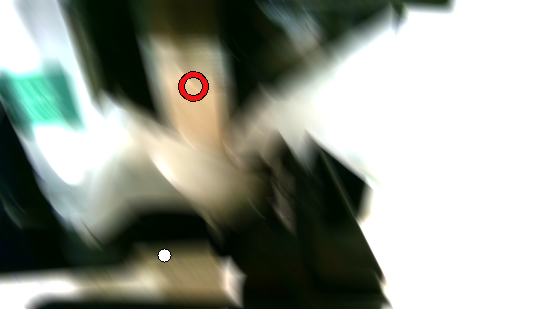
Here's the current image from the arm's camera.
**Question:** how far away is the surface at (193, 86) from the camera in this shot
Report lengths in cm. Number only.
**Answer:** 14.1

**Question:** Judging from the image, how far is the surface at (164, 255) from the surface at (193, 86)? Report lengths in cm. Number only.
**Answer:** 12.5

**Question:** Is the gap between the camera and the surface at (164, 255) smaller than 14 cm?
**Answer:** No

